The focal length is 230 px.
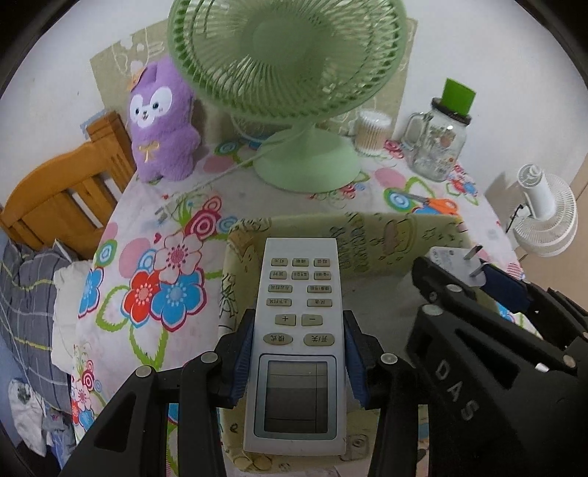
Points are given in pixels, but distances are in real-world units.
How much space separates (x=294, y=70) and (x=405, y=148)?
1.067 feet

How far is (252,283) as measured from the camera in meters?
0.175

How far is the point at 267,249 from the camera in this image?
0.440 ft

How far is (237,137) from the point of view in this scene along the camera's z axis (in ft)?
1.304

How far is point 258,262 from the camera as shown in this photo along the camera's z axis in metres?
0.188

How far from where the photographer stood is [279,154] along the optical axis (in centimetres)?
33.1

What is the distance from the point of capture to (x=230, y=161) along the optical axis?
36.1 cm

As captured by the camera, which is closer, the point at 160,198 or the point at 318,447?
the point at 318,447

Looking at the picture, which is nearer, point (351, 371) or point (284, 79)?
point (351, 371)

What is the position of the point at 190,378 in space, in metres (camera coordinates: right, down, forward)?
(-0.035, 0.041, 0.062)

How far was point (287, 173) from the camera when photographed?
320 mm

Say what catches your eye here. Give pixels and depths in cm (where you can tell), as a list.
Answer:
- plug adapter (455, 259): 11.7 cm
- wooden chair (58, 194)
- yellow cartoon-print fabric box (371, 234): 17.4 cm
- white remote control (298, 330): 10.4 cm

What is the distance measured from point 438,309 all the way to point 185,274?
0.257 metres

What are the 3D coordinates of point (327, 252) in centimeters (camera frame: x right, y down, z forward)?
(1.8, -0.2, 13.2)

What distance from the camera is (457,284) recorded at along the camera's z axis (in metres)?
0.086

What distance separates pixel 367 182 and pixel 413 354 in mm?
315

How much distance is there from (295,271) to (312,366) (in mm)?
52

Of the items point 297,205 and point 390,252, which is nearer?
point 390,252
